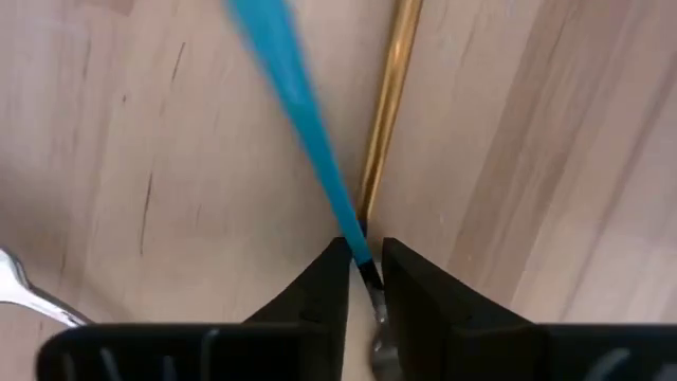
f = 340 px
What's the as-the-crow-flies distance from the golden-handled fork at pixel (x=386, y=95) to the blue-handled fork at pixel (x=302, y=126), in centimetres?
About 2.5 centimetres.

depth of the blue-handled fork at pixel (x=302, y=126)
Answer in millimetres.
93 millimetres from the camera.

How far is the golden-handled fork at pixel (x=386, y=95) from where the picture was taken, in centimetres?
The golden-handled fork at pixel (x=386, y=95) sits about 9.4 centimetres away.

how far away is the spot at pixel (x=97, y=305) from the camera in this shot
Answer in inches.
Somewhere near 4.0 inches.

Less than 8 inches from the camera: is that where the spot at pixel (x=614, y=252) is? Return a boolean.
True

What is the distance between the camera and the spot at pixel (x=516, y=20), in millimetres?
Somewhere near 100 millimetres.

